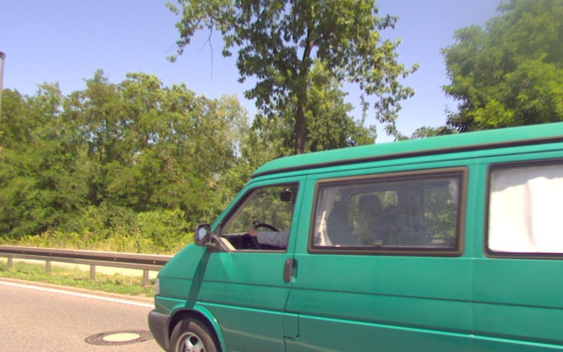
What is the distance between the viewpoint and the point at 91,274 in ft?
45.5

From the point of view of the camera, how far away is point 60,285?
449 inches

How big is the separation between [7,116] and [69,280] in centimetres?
2980

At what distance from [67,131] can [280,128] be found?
23079mm

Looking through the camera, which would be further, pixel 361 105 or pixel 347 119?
pixel 347 119

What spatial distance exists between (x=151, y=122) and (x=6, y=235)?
1149cm

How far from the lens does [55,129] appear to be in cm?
3804

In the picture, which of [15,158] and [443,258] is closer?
[443,258]

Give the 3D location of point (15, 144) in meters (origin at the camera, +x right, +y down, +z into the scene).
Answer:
(-18.77, -2.10, 37.68)

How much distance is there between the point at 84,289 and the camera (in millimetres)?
10751

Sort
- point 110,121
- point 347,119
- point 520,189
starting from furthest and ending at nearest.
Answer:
point 110,121 → point 347,119 → point 520,189

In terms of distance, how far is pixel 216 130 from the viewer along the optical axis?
33.2 metres

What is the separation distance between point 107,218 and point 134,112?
21.5 feet

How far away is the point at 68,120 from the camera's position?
1407 inches

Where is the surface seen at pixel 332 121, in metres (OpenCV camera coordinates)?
(2.55, -2.60, 25.68)

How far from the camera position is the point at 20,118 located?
37.8 metres

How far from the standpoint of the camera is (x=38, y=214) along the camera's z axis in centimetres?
3396

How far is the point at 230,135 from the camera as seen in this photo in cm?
3735

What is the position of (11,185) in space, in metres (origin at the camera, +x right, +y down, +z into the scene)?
(-17.72, 0.63, 34.89)

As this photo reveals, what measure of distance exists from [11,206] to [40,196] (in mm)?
5968

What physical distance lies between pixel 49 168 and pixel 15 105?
602 centimetres

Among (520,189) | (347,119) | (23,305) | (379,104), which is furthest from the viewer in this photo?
(347,119)

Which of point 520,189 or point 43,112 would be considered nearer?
point 520,189
